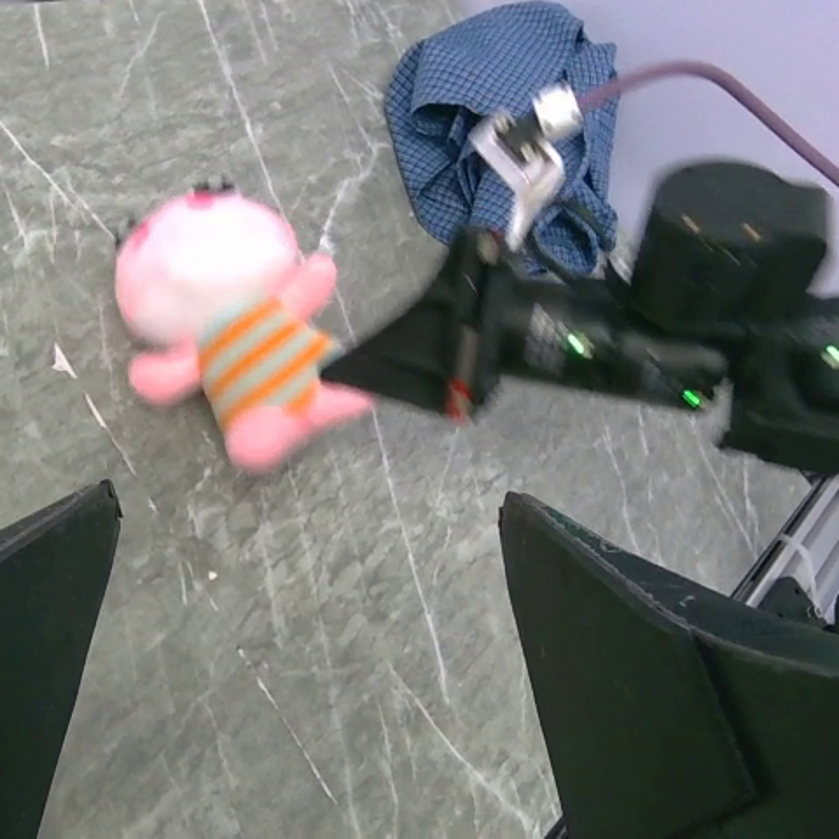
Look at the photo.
> If x were measured leftward from the right edge, which of the toy and the image centre would have the higher x, the centre or the object?
The object
> To slide the striped shirt located at (261, 357) away from the centre of the photo, which side of it should you push on, right or left?
Right
